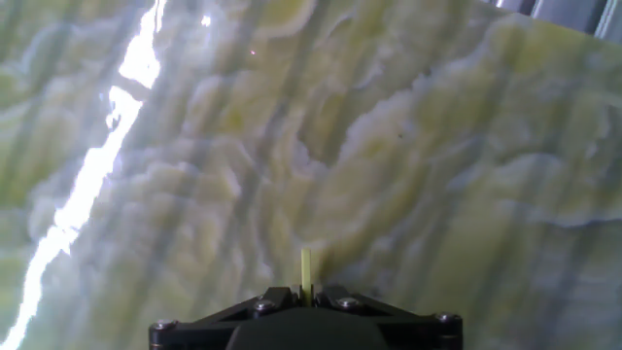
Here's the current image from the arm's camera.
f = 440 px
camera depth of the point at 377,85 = 11 in.
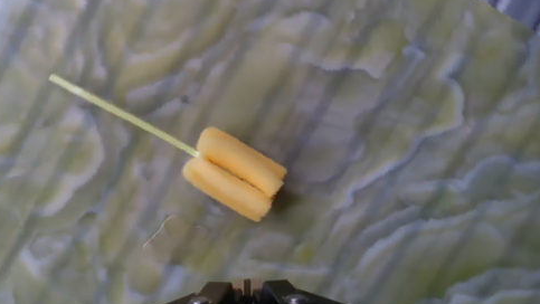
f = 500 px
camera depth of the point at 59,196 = 16 in.
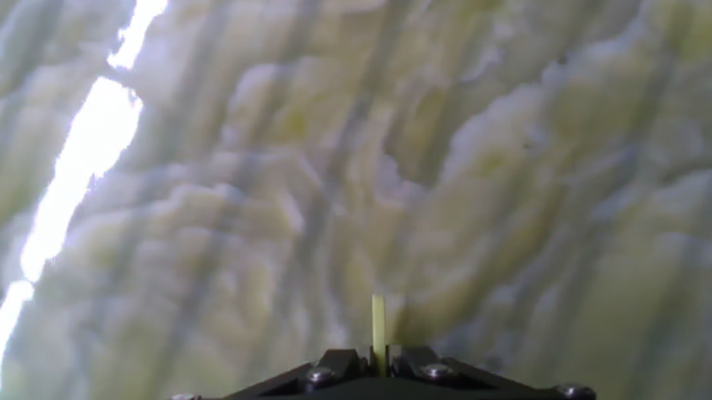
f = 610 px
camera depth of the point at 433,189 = 11 in.
